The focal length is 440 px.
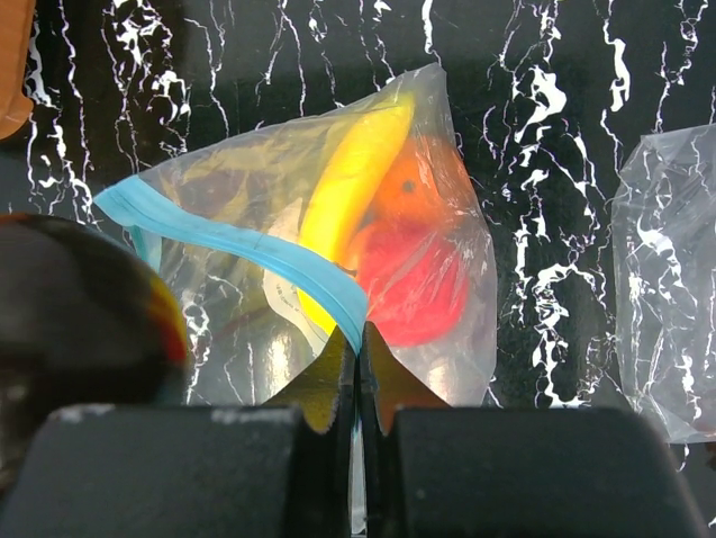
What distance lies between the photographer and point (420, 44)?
13.71 inches

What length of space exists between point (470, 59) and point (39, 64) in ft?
1.253

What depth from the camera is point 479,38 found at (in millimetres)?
341

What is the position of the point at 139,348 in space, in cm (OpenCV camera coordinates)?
(-4.6, 1.7, 9.3)

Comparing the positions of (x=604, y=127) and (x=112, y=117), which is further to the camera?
(x=112, y=117)

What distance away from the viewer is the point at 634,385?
346 millimetres

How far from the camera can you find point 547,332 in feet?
1.159

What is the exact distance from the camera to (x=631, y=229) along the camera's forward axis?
0.336 m

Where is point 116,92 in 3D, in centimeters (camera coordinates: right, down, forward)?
(-21.5, -15.7, 39.1)

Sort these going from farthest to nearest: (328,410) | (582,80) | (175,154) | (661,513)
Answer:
(175,154), (582,80), (328,410), (661,513)

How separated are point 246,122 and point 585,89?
27.2 cm

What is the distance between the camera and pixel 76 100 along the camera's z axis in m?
0.398

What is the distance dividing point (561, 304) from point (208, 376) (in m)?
0.313

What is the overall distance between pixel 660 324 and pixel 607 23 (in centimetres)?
23.3

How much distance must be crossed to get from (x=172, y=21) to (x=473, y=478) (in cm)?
44.7

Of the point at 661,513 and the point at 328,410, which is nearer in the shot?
the point at 661,513

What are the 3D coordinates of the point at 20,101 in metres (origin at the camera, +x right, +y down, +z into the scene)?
(-0.300, -0.148, 0.391)

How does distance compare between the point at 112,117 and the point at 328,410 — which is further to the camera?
the point at 112,117

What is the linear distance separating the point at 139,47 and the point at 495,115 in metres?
0.309

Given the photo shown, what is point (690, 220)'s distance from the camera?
328mm

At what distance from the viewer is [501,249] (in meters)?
0.353

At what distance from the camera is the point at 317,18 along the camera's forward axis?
0.359m

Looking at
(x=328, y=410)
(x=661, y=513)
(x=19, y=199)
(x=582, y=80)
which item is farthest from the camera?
(x=19, y=199)
